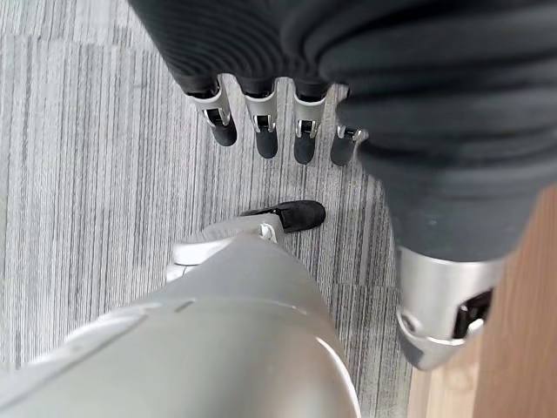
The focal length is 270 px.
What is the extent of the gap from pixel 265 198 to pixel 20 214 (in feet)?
1.523

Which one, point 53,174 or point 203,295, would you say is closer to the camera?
point 203,295

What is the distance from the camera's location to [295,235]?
0.576 meters

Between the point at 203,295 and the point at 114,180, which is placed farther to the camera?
the point at 114,180

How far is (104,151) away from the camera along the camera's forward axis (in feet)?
1.736

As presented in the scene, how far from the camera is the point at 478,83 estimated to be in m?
0.043

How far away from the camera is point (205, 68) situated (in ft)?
0.275

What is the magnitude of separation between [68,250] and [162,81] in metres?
0.375

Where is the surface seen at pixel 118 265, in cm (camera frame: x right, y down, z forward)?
(-32.6, 8.1, 53.9)

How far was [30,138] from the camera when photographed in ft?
1.690

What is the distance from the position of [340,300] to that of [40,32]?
0.791 m

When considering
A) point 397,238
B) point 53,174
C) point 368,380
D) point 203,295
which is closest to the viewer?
point 397,238

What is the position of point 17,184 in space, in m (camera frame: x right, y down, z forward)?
(-0.504, -0.075, 0.515)

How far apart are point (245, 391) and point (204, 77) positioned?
104 millimetres

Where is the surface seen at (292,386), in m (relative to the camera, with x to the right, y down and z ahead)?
(0.003, 0.050, 0.084)

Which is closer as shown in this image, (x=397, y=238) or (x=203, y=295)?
(x=397, y=238)

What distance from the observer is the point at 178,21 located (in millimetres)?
65

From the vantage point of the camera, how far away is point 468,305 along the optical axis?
0.067m

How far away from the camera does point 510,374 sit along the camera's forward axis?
0.570 metres

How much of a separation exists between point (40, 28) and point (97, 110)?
0.184 m

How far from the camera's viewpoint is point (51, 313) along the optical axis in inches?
20.75

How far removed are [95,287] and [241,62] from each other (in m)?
0.607

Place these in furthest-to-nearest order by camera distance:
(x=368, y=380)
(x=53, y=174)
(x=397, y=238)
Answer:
(x=368, y=380)
(x=53, y=174)
(x=397, y=238)
